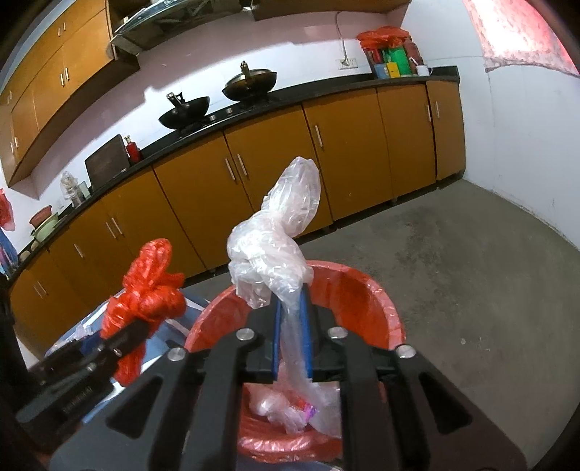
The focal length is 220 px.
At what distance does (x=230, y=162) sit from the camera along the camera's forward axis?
0.952m

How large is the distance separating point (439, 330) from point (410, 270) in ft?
1.046

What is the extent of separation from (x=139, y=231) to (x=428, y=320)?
4.531ft

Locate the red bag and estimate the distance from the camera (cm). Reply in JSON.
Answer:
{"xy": [152, 286], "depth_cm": 15.5}

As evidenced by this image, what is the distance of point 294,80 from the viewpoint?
1265 millimetres

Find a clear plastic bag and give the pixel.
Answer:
[279,232]

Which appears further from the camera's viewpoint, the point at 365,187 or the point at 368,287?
the point at 365,187

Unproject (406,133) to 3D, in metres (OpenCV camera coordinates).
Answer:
(0.657, -0.577, 1.024)

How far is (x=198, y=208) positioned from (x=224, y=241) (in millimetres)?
224

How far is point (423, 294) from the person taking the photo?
29.04 inches

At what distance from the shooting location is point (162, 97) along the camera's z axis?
113.0 cm

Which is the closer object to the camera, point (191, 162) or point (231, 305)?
point (231, 305)

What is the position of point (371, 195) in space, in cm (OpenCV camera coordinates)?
(46.5, -22.9, 118.6)

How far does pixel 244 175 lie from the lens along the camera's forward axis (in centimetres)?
99.4

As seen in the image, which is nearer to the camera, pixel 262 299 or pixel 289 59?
pixel 262 299

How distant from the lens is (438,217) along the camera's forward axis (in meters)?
1.053

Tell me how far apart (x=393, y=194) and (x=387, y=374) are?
1.324 metres

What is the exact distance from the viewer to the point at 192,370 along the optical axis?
0.204 ft

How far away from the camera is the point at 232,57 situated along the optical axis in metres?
1.109
